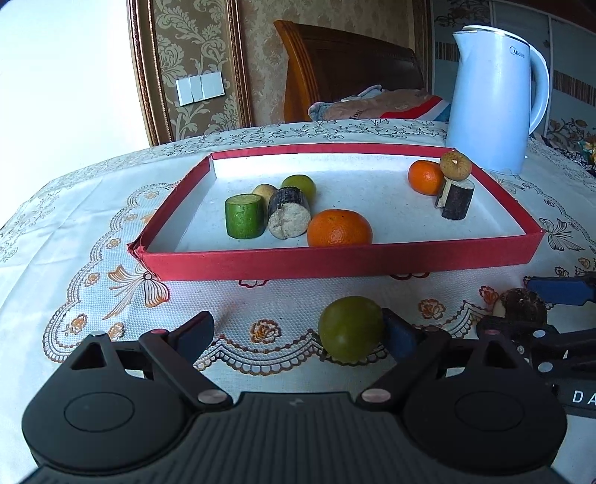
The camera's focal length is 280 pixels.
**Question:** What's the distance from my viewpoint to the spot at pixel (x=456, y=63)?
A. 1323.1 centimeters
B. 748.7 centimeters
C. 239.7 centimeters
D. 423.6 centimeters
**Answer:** C. 239.7 centimeters

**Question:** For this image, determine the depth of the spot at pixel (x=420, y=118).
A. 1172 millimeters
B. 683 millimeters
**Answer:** A. 1172 millimeters

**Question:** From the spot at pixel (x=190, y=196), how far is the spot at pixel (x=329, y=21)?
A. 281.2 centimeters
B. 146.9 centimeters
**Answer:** B. 146.9 centimeters

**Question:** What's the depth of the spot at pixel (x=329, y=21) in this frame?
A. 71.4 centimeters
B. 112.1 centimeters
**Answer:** B. 112.1 centimeters

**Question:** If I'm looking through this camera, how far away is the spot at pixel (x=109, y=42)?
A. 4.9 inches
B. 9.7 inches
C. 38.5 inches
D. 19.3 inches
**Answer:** D. 19.3 inches

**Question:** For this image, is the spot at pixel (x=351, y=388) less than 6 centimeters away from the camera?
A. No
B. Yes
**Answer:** A. No

